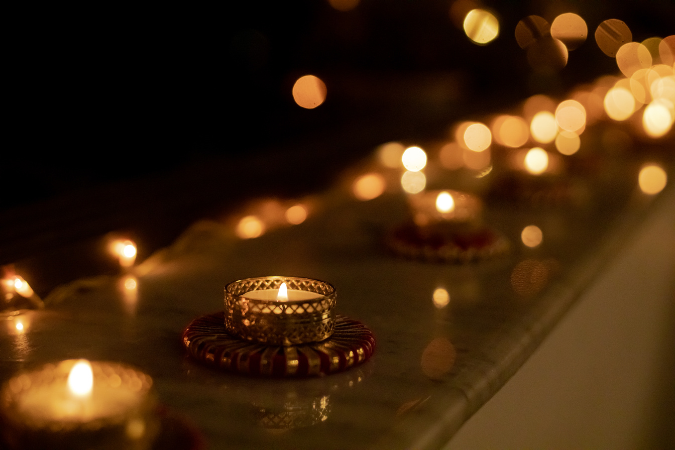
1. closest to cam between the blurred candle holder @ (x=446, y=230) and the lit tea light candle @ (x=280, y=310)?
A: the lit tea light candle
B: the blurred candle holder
A
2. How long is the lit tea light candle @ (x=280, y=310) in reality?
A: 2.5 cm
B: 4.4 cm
B
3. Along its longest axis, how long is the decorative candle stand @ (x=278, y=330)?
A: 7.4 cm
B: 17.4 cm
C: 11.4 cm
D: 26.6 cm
A
